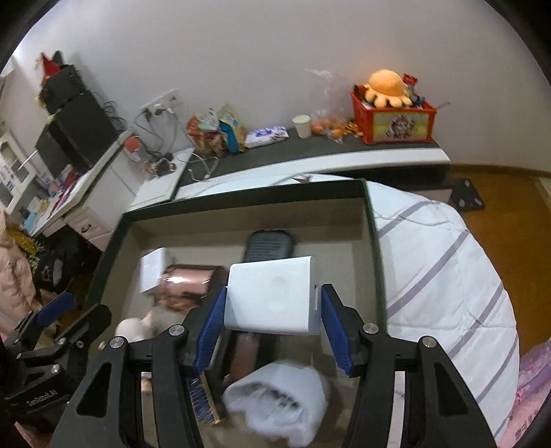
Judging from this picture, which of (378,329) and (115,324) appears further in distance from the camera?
(115,324)

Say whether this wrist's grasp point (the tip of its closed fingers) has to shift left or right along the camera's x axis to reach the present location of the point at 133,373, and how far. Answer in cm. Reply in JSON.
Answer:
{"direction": "left", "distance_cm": 5.4}

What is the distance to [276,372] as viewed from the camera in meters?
0.103

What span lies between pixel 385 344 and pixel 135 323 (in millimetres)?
196

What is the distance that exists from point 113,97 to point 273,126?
91.0 cm

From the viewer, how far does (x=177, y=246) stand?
9.34 inches

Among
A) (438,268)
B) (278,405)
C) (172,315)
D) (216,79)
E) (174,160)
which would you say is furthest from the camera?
(174,160)

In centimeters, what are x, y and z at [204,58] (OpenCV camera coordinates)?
(-28.5, -75.4, 63.3)

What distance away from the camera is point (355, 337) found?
7.0 centimetres

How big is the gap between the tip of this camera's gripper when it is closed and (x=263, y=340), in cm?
4.2

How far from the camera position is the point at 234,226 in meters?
0.208

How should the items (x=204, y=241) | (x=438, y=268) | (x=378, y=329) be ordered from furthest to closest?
1. (x=204, y=241)
2. (x=438, y=268)
3. (x=378, y=329)

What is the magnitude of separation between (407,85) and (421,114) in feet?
0.652

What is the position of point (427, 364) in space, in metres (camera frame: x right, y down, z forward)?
(0.055, 0.045, 0.049)

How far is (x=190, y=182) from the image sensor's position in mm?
886

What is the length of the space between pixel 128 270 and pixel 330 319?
0.253m

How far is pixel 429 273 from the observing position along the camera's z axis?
142 mm

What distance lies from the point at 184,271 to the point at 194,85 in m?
0.961

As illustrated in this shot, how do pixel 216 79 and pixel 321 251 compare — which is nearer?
pixel 321 251

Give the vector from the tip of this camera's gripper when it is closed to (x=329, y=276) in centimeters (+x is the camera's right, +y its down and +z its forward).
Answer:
(4.7, -0.3, 4.1)

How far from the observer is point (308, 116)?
31.64 inches

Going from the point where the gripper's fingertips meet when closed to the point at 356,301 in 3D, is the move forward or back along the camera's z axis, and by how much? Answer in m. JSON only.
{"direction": "forward", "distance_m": 0.022}

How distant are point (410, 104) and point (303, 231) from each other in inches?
30.98

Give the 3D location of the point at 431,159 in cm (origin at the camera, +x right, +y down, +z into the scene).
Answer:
(60.5, -29.0, 59.9)

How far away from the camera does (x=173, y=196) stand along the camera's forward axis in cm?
85.7

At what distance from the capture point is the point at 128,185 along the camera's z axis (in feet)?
2.951
